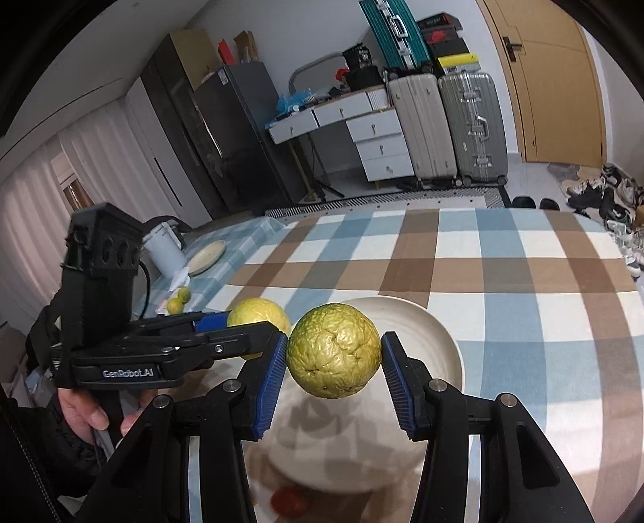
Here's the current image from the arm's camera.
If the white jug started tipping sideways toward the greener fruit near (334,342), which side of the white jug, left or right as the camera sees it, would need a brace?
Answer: right
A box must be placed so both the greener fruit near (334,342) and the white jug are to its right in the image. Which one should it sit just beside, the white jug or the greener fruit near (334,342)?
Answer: the white jug
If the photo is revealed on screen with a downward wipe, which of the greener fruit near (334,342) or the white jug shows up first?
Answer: the white jug
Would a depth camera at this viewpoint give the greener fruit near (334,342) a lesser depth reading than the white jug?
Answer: yes
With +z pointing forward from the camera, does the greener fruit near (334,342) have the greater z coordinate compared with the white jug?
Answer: no
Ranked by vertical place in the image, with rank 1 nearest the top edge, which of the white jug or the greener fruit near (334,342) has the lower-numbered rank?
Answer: the white jug
